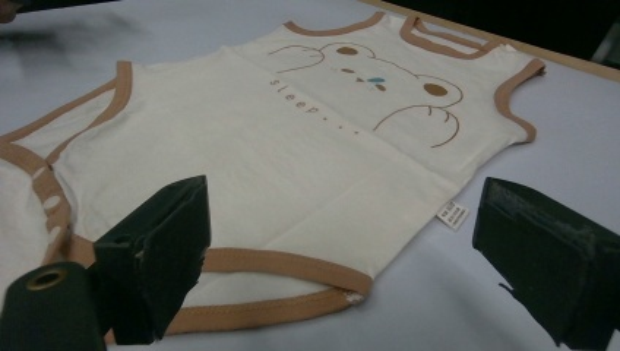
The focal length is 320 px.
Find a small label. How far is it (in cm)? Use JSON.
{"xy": [452, 214], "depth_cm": 17.6}
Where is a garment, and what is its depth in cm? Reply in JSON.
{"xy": [338, 126], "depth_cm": 23.7}
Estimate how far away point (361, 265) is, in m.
0.152
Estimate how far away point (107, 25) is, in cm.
39.7
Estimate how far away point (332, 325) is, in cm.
13.2
